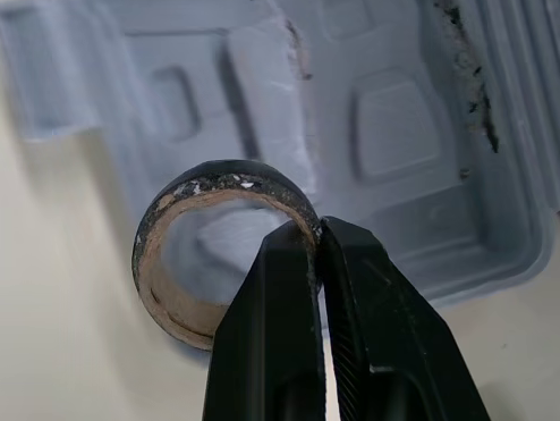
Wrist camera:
**Which is farther from the spot the photo was taken from, the spot at (170, 302) or the spot at (393, 132)? Tell me briefly.**
Looks like the spot at (393, 132).

**what is distance of the spot at (422, 317) to the camera
Use cm. Tell me briefly.**
Maybe 6.8 cm.

**If I'm looking through this camera, how far away is the spot at (456, 77)? Use cm. Tell me briefly.**
Around 14.0 cm.

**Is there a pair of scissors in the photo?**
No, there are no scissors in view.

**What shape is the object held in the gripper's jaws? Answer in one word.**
Ring

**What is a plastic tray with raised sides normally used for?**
Holding or carrying things

